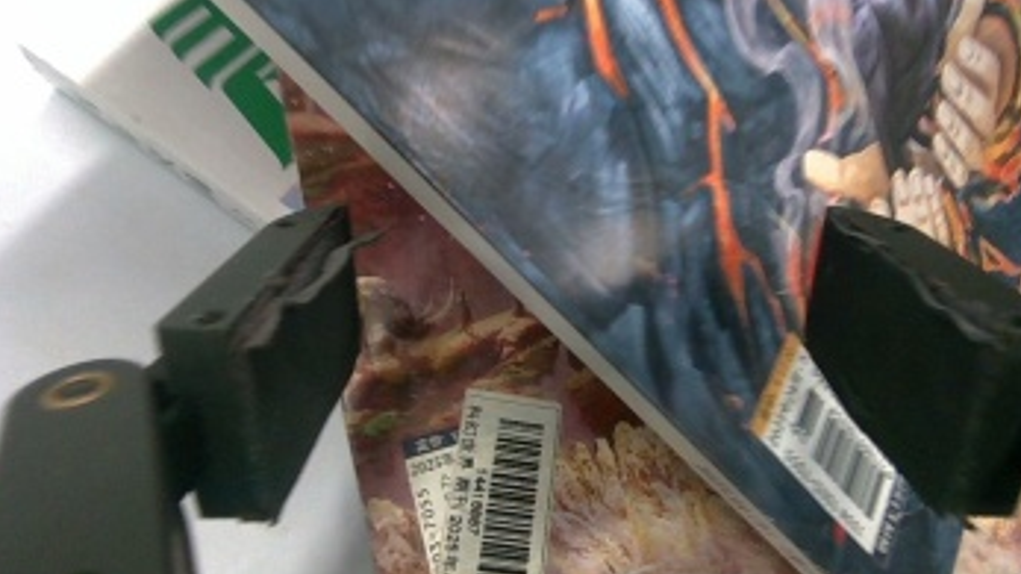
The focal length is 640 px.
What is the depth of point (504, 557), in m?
0.118
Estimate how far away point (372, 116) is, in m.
0.083
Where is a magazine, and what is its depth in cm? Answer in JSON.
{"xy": [634, 78], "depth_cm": 10.2}
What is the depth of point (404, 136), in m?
0.085
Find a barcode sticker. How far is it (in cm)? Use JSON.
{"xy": [507, 437], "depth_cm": 12.6}
